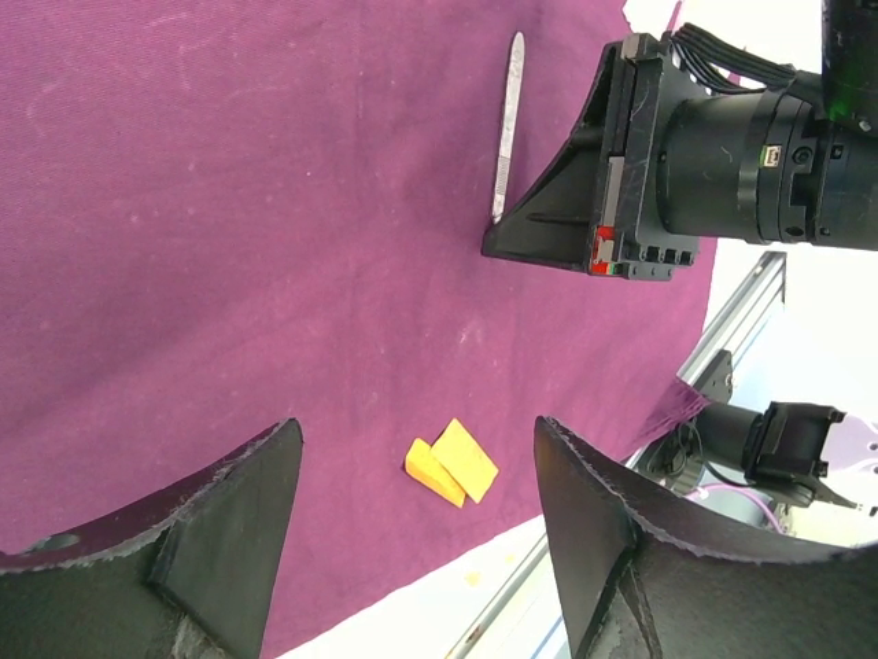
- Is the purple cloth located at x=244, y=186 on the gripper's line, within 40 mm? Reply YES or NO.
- NO
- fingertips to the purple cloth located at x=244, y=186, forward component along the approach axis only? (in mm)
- About 98 mm, forward only.
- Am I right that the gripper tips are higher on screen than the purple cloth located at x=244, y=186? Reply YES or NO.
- NO.
